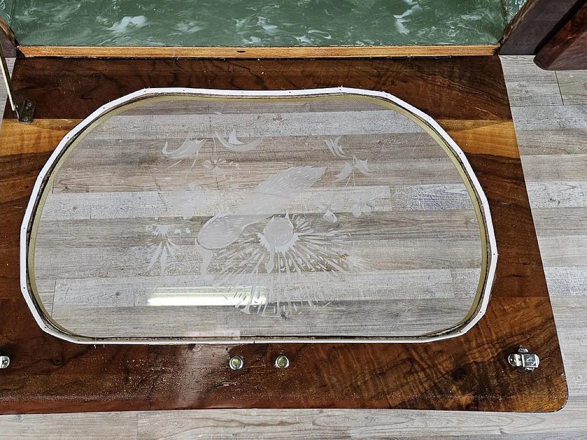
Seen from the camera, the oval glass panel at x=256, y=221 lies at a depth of 97.8 cm.
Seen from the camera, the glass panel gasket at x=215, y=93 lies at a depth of 102.7 cm.
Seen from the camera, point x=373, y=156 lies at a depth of 100.8 cm.
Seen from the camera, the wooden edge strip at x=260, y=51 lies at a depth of 104.5 cm.
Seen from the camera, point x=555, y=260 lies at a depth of 108.1 cm.
